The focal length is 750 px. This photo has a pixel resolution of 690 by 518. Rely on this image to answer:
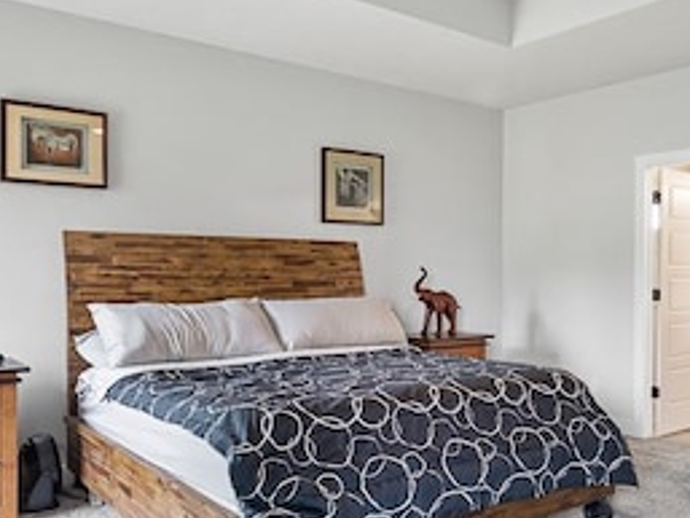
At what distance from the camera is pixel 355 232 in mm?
5362

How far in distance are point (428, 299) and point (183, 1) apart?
2519 mm

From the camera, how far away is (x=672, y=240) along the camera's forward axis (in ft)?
17.2

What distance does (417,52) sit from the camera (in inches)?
186

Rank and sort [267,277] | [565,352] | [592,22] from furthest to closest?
[565,352] > [267,277] > [592,22]

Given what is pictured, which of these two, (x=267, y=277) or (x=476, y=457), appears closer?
(x=476, y=457)

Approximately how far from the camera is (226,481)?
2.51m

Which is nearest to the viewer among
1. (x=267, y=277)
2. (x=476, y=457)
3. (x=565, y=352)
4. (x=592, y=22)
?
(x=476, y=457)

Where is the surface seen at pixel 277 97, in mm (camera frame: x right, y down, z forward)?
(-414, -1053, 5023)

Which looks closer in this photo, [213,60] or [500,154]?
[213,60]

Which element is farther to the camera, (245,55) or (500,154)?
(500,154)

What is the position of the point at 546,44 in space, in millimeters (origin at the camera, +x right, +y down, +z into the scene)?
(1232, -1296, 4468)

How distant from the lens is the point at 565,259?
572cm

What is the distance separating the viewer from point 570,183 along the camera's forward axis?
567 cm

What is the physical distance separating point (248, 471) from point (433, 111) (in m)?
3.97

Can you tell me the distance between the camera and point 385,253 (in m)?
5.51

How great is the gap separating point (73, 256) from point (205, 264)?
74 cm

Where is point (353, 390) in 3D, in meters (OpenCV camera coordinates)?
(0.04, 0.52, 2.93)

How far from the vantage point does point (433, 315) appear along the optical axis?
5551 mm

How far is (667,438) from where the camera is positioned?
16.8 ft

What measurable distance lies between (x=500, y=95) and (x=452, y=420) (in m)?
3.52

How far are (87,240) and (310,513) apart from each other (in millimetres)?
2459

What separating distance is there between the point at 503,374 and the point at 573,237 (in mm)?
2658
